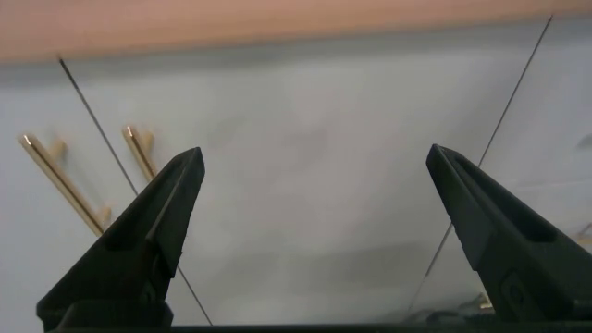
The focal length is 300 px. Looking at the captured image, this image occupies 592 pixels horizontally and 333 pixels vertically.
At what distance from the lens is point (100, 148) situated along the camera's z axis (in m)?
0.24

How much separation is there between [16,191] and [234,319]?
1.347 ft

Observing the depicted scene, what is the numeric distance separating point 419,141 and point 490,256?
22.3 centimetres

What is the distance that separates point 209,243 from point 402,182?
236mm

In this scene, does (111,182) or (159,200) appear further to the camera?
(111,182)

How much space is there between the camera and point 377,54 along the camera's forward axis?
8.70 inches

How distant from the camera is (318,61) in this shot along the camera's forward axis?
21.9 centimetres

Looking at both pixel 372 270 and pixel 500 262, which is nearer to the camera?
pixel 500 262

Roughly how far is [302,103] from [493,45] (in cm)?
15.3

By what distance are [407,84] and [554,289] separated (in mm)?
205

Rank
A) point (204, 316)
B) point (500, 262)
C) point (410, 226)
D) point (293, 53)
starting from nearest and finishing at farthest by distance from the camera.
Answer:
point (500, 262) → point (293, 53) → point (410, 226) → point (204, 316)

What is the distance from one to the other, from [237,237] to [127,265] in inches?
11.58

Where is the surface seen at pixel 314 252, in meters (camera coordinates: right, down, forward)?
(0.027, 0.114, 0.412)

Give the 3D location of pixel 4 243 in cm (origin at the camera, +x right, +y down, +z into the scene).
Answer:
(-30.1, 7.8, 30.7)

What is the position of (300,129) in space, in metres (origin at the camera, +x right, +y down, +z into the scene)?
(0.005, -0.034, 0.259)

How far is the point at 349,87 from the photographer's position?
0.24 m

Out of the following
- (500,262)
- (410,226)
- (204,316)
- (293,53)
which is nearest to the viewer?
(500,262)

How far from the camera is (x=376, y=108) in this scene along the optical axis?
25.5 centimetres

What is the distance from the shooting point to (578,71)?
0.849 ft

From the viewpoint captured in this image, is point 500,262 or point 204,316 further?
point 204,316

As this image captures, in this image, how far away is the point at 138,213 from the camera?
88 mm

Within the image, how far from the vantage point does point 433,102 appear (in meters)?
0.26

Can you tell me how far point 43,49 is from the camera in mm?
186
